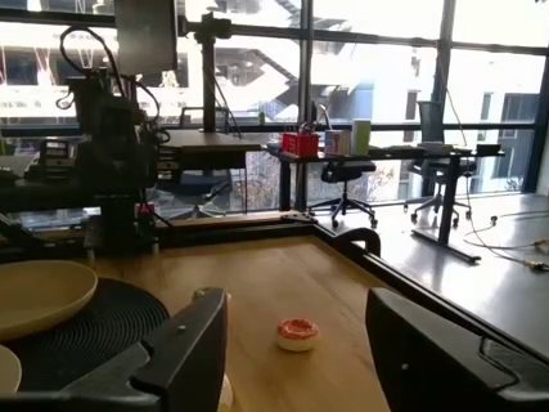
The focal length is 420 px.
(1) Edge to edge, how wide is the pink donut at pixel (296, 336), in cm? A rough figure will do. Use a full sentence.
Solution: The span of the pink donut at pixel (296, 336) from edge to edge is 5 centimetres.
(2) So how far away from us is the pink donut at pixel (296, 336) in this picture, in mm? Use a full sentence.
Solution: The pink donut at pixel (296, 336) appears at a camera distance of 447 millimetres.
